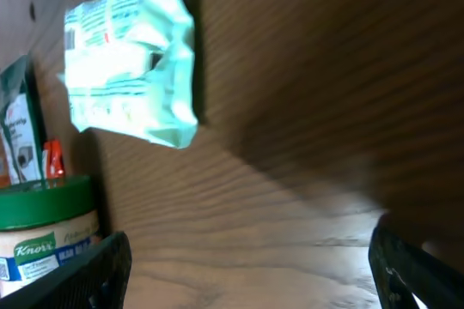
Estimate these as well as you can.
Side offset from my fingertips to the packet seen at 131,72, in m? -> 0.055 metres left.
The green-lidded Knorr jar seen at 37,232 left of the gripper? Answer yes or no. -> Yes.
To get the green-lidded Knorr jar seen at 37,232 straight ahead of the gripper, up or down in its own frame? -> Down.
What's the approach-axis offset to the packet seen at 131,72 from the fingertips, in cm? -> Around 6.6 centimetres.
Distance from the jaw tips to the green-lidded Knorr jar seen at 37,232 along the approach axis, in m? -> Around 0.070 metres.
